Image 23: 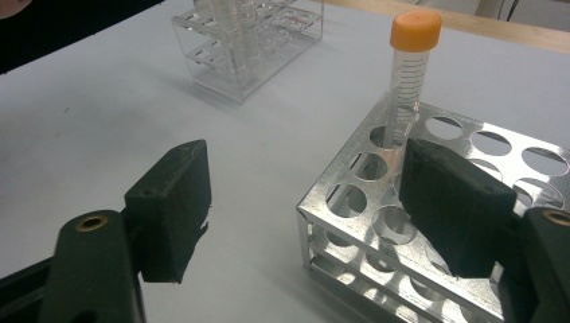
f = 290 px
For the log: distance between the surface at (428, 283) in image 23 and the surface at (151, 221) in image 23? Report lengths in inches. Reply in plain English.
Around 4.0 in, point to point.
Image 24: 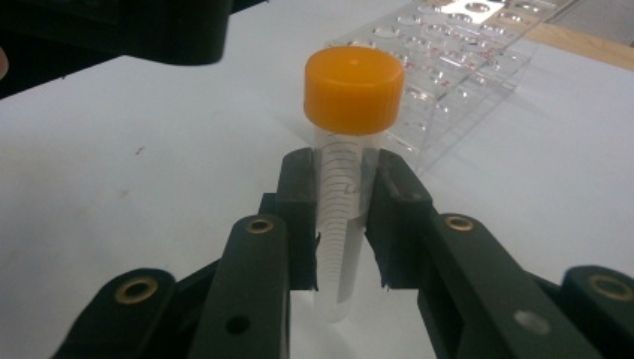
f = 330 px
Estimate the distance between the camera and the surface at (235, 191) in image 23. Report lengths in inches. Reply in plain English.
That's 9.2 in.
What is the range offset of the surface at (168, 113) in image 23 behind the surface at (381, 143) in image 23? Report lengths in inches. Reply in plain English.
The surface at (168, 113) in image 23 is farther by 5.5 in.
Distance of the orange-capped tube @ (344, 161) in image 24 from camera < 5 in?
Yes.
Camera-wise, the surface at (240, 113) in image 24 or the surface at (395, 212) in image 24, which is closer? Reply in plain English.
It's the surface at (395, 212) in image 24.
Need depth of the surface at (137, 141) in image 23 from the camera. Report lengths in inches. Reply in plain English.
Depth: 11.0 in.
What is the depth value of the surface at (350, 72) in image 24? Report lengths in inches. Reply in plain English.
The surface at (350, 72) in image 24 sits about 2.6 in away.
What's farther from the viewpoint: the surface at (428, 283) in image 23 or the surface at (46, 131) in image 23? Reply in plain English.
The surface at (46, 131) in image 23 is deeper.
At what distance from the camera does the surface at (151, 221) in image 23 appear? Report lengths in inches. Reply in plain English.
Somewhere near 2.7 in.
